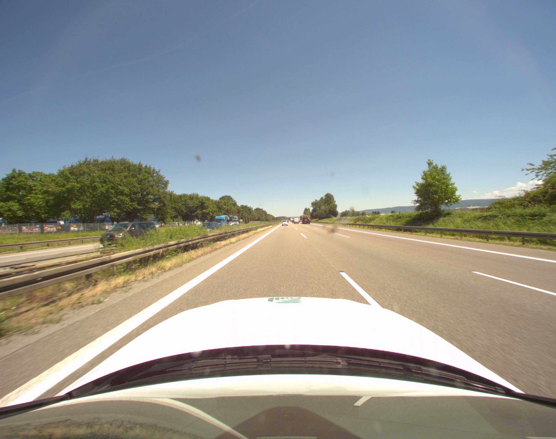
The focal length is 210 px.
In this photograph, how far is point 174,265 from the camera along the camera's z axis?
7.33 meters

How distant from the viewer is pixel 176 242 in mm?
8707

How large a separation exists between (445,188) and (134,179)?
60.4m

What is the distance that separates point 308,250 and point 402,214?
89.0ft

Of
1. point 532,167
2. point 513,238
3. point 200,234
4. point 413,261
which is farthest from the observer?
point 532,167

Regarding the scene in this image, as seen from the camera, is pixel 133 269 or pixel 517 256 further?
pixel 517 256

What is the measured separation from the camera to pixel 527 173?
71.5ft

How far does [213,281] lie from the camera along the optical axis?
519 cm

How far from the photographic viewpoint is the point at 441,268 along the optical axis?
251 inches

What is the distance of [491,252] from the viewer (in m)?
9.18

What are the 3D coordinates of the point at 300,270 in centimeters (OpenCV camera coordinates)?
(57, 155, 624)

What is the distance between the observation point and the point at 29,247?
21228 millimetres

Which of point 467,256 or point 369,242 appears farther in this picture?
point 369,242

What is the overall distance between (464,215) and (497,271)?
18460 millimetres

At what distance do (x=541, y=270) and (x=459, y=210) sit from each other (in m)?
20.4

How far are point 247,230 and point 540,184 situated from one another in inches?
1169

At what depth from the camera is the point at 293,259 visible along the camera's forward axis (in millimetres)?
7889

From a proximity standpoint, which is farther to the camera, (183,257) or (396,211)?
(396,211)

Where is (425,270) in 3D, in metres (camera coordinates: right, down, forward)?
(4.18, 1.51, 6.07)

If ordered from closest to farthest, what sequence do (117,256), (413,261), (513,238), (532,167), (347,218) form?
(117,256) < (413,261) < (513,238) < (532,167) < (347,218)

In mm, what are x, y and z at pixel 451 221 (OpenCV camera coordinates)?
(16497, 338, 20281)

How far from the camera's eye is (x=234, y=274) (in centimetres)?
600

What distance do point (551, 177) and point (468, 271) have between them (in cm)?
2263
